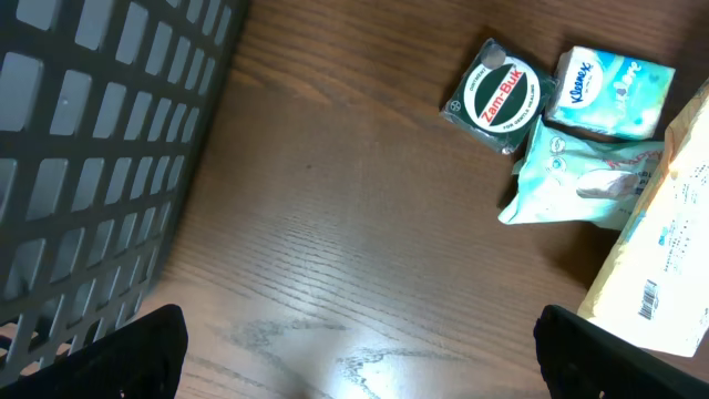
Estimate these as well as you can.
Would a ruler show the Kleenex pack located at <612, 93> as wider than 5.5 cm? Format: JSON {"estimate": true}
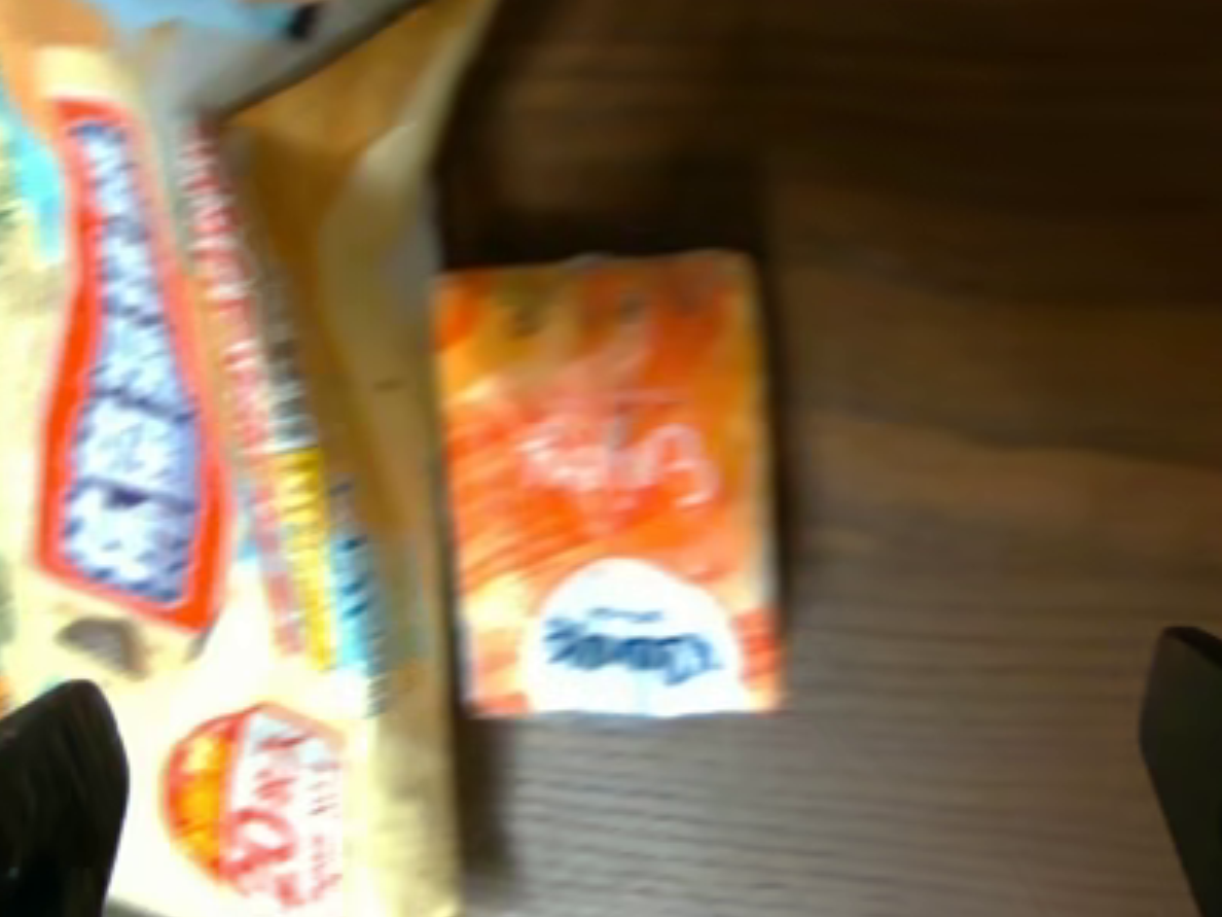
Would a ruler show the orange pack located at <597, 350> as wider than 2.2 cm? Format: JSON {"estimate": true}
